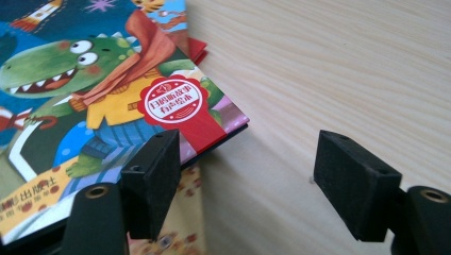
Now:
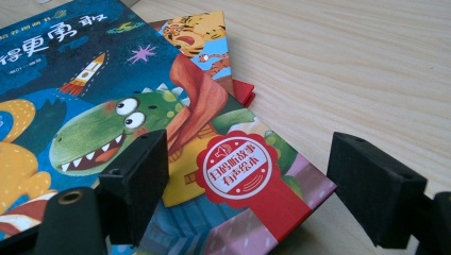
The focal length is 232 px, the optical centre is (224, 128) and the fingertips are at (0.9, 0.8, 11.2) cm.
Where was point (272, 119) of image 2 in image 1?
[220, 72]
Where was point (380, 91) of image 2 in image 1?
[306, 57]
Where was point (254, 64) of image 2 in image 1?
[209, 28]
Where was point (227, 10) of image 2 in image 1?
out of view
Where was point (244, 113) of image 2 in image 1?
[186, 62]
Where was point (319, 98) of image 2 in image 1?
[260, 59]
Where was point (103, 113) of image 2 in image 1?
[56, 49]
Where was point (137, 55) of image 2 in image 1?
[96, 5]
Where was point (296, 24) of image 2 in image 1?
[247, 0]
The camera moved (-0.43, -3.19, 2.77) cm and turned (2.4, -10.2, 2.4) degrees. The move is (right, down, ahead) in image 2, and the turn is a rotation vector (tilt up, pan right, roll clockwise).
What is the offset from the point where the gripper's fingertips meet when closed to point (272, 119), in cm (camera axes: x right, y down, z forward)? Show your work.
In image 1: (220, 72)
Lens distortion: small
Corrected for the turn = (220, 72) rotated by (-2.4, 10.2, -2.4) degrees = (259, 81)
Disparity in y = 81 − 119 = -38 px
Pixels from centre = 81 − 128 = -47 px
Depth = (focal length × move down − pixels from centre × move ahead) / disparity = (232 × (-3.19) − (-47) × 2.77) / (-38) = (-740.08 − (-130.19)) / (-38) = -609.89 / (-38) = 16.0 cm
Right of the camera = (x − centre x) × depth / focal length = (272 − 224) × 16.0 / 232 = 3.3 cm
Down from the camera = (y − centre y) × depth / focal length = (119 − 128) × 16.0 / 232 = -0.6 cm
Offset = (right, down, depth) − fingertips = (3.3, -0.6, 16.0) − (0.9, 0.8, 11.2) = (2.4, -1.4, 4.8) cm
Would the fingertips close on that exact spot? no
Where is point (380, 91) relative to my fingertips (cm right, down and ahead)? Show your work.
In image 1: (306, 57)
Lens distortion: small
Corrected for the turn = (306, 57) rotated by (-2.4, 10.2, -2.4) degrees = (351, 58)
Disparity in y = 58 − 91 = -33 px
Pixels from centre = 58 − 128 = -70 px
Depth = (focal length × move down − pixels from centre × move ahead) / disparity = (232 × (-3.19) − (-70) × 2.77) / (-33) = (-740.08 − (-193.9)) / (-33) = -546.18 / (-33) = 16.6 cm
Right of the camera = (x − centre x) × depth / focal length = (380 − 224) × 16.6 / 232 = 11.2 cm
Down from the camera = (y − centre y) × depth / focal length = (91 − 128) × 16.6 / 232 = -2.6 cm
Offset = (right, down, depth) − fingertips = (11.2, -2.6, 16.6) − (0.9, 0.8, 11.2) = (10.3, -3.4, 5.4) cm
Would the fingertips close on that exact spot? no
